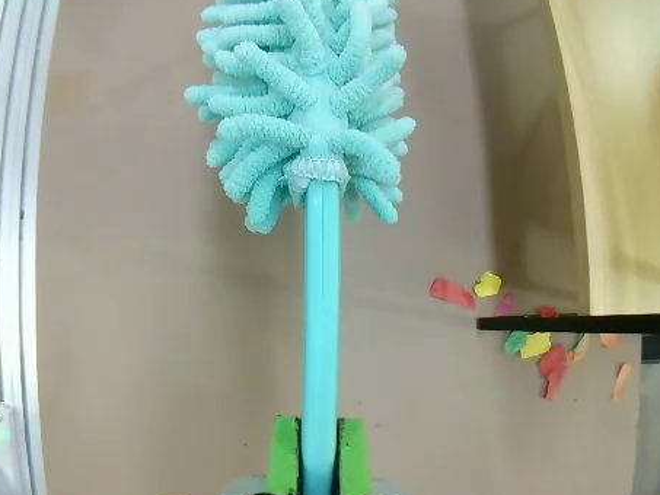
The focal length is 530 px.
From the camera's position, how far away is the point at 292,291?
1.404 feet

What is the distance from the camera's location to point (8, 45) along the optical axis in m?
0.48

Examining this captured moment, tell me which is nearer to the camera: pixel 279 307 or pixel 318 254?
pixel 318 254

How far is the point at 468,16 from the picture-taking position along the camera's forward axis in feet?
1.55

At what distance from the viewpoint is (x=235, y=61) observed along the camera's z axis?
143 millimetres

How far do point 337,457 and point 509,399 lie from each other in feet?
1.14

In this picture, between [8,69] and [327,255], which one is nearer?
[327,255]

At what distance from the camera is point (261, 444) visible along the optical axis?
0.41 metres

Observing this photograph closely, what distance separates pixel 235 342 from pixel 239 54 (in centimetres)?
31.4

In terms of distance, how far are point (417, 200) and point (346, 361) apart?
14.7 cm

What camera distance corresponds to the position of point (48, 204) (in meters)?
0.42

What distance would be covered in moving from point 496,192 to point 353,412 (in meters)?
0.22

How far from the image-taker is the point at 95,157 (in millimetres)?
434

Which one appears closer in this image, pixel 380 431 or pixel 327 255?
pixel 327 255

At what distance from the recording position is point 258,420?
16.27 inches

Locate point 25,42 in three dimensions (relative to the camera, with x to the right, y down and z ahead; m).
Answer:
(-0.319, -0.230, 0.481)

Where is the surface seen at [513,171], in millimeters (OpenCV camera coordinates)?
(163, -70, 454)

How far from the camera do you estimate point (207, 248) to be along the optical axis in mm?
430

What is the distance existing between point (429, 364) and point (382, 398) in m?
0.05

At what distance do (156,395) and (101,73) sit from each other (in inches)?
11.62

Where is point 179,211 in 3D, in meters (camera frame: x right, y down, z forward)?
(-0.125, -0.031, 0.433)
